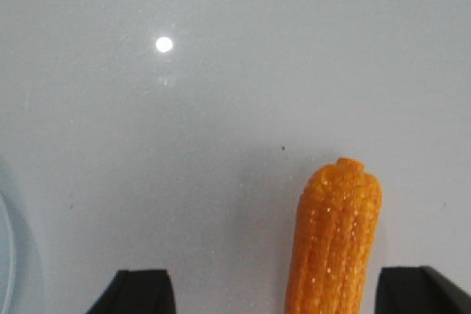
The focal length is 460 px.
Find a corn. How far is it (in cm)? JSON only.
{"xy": [339, 203], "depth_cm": 25.1}
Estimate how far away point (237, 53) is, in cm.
31.6
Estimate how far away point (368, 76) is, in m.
0.313
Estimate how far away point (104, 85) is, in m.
0.310
